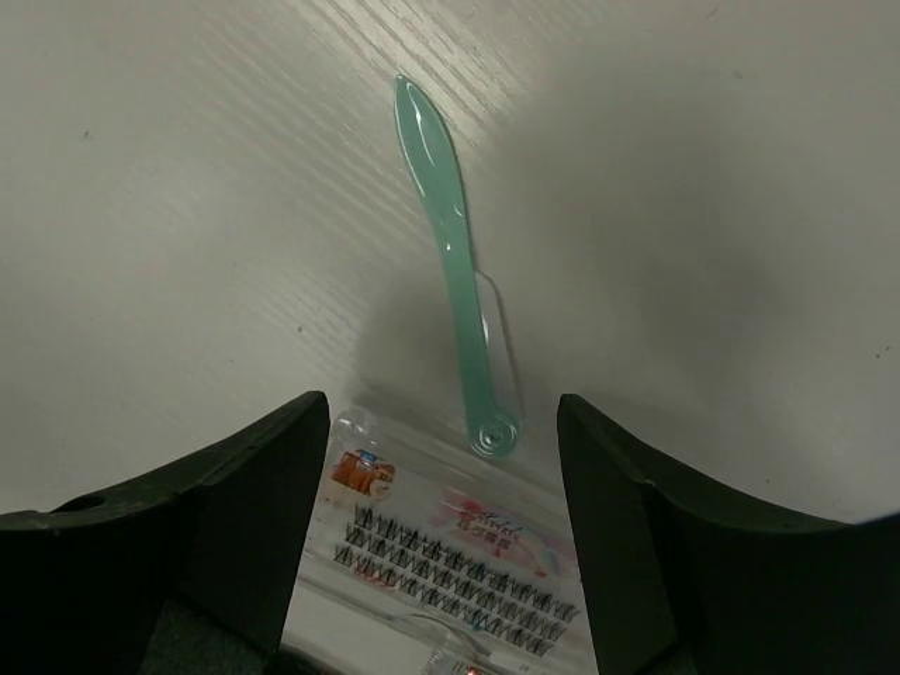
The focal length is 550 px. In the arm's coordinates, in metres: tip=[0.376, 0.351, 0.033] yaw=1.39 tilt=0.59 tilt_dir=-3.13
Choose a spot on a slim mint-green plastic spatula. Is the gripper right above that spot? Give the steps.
Slim mint-green plastic spatula: pixel (492, 422)
Going straight down, the gripper lands at: (447, 389)
Gap right in the image ≈ 0.013 m
Gap up in the image ≈ -0.010 m
Image right, in the arm's axes = (cos(yaw), sin(yaw)) = (cos(1.39), sin(1.39)) = (0.180, 0.984)
Image up, in the arm's axes = (-sin(yaw), cos(yaw)) = (-0.984, 0.180)
Move = gap right × image right + gap up × image up = 0.013 × (0.180, 0.984) + (-0.010) × (-0.984, 0.180) = (0.012, 0.011) m
Goal = tip + move = (0.376, 0.351) + (0.012, 0.011) = (0.388, 0.362) m
Length of the move = √(0.012² + 0.011²) = 0.016 m
Lined up (within 0.02 m)? 0.016 < 0.02, so yes
